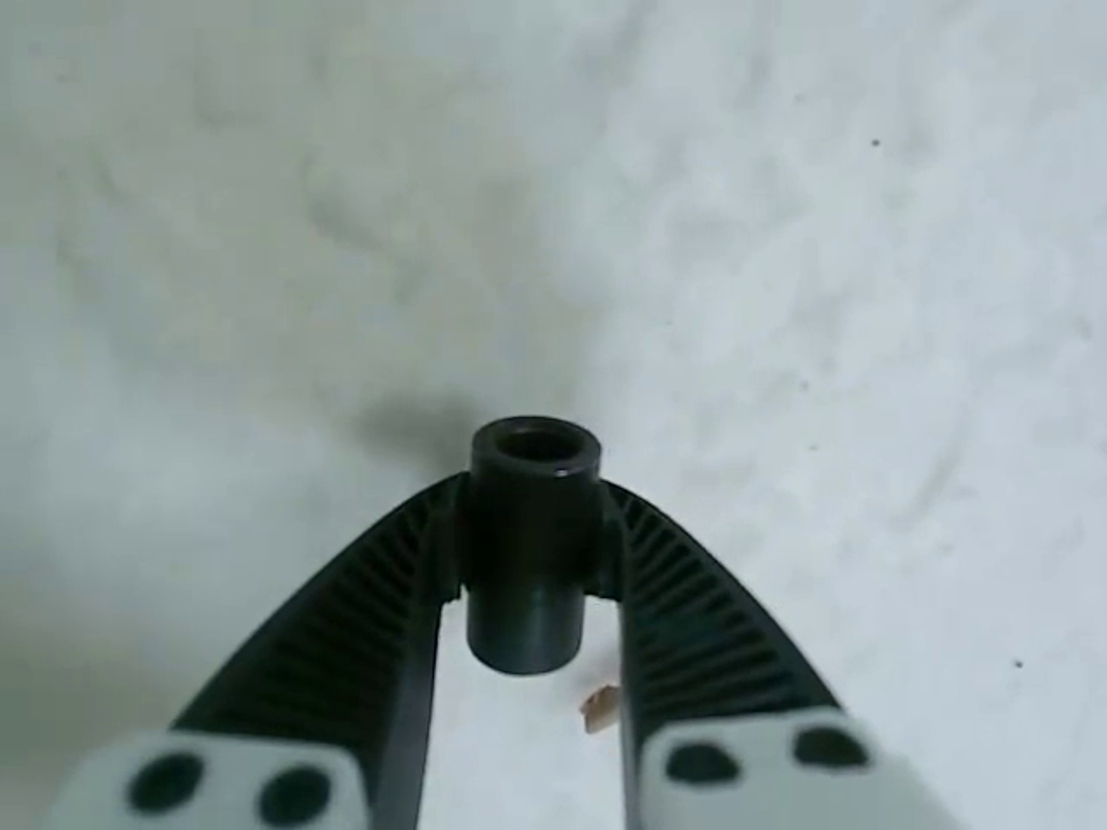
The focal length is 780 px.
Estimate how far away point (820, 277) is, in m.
0.14
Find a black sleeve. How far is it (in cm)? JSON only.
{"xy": [533, 571], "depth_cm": 11.7}
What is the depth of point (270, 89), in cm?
12.4
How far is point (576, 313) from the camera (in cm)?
13.7
